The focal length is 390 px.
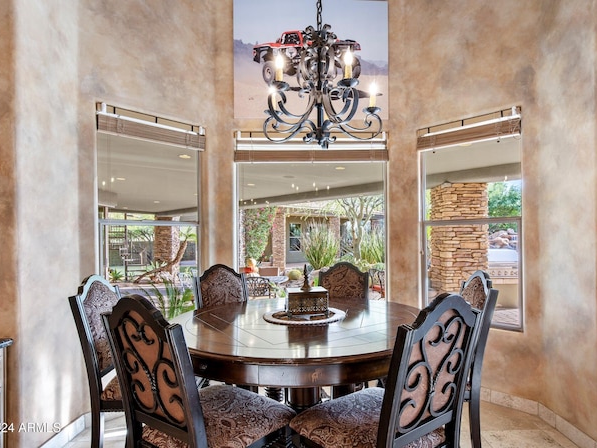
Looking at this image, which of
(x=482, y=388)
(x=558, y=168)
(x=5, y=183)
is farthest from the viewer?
(x=482, y=388)

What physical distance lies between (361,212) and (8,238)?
9.43ft

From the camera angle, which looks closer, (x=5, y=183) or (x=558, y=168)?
(x=5, y=183)

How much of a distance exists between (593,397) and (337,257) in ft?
7.58

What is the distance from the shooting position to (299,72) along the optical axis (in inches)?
95.4

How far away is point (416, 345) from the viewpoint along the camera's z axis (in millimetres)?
1439

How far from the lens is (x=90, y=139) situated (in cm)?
291

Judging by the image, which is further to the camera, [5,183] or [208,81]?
[208,81]

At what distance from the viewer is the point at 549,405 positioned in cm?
280

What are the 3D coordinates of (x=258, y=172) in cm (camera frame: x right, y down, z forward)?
(-40, -51, 389)

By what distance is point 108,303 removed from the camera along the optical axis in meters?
2.30

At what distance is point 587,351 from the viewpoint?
2.41 metres

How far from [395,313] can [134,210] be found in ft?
7.53

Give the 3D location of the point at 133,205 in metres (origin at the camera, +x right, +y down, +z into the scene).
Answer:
(-1.40, -0.16, 3.32)

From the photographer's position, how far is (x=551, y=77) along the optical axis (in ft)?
8.95

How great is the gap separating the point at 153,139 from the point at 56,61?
882mm

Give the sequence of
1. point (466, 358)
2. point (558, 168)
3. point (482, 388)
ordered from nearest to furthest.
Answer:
1. point (466, 358)
2. point (558, 168)
3. point (482, 388)

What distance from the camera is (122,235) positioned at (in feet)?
10.6

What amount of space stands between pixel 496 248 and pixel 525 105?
1170 millimetres

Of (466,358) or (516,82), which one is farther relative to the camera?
(516,82)

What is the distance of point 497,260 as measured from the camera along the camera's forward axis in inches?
130

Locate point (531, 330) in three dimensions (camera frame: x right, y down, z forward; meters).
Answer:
(1.80, 0.82, 2.97)

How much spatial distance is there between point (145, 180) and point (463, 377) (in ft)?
9.50
